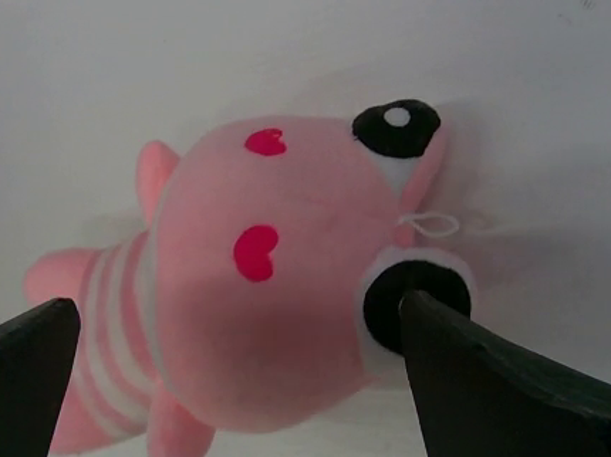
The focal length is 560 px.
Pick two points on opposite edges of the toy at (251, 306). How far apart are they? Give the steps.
Physical span ~ 10.3 cm
Opposite edges: (218, 127), (274, 430)
Apparent span = sqrt((274 - 218)**2 + (430 - 127)**2) = 308 px
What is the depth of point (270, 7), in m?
0.26
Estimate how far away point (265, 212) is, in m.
0.17
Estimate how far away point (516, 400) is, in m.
0.08
